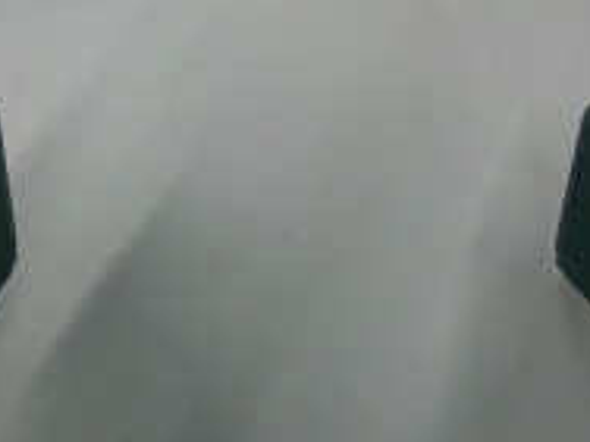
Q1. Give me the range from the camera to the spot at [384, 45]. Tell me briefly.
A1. Somewhere near 0.127 m.

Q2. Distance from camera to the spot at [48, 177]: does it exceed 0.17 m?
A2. No.

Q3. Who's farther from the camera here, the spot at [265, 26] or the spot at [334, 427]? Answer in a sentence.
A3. The spot at [265, 26], it's more distant.

